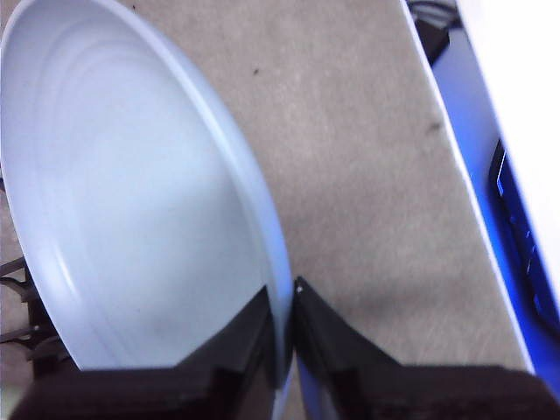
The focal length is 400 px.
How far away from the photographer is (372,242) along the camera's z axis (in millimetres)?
290

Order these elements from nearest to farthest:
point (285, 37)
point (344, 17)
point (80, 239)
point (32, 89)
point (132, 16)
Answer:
point (132, 16) → point (32, 89) → point (80, 239) → point (344, 17) → point (285, 37)

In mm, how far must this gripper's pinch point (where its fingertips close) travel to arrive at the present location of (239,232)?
27

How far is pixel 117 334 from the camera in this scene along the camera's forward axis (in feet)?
0.67

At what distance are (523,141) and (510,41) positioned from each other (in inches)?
2.61

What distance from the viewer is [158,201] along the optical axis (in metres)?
0.17

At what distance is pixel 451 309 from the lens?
0.863ft

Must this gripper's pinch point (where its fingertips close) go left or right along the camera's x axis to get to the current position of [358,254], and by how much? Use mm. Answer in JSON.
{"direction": "right", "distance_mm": 53}

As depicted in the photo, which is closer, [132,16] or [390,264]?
[132,16]

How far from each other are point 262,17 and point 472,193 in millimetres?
230

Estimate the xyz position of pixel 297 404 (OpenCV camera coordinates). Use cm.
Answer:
(0.9, 14.9, 30.5)

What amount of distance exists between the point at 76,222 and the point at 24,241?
2.8 centimetres

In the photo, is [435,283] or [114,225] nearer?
[114,225]

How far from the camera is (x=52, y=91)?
17.6 centimetres

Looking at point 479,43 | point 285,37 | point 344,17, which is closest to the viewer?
point 479,43

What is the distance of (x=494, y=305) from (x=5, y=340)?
43.2 cm

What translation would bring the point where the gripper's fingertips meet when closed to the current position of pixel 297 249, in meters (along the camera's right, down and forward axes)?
(0.009, 0.004, 0.184)

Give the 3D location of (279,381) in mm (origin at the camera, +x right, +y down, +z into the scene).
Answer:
(-2, 48, 112)

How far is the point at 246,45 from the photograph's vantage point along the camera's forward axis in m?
0.35

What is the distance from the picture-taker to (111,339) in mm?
206

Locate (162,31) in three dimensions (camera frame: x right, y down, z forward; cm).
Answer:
(-12.6, -18.2, 40.5)

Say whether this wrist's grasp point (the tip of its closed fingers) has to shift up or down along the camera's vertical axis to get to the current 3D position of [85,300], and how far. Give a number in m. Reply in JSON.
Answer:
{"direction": "down", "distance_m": 0.021}

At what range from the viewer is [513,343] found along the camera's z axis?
246mm

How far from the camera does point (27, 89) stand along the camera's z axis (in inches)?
6.96

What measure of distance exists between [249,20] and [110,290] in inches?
10.39

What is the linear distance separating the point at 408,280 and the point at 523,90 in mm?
143

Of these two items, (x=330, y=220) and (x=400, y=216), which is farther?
(x=330, y=220)
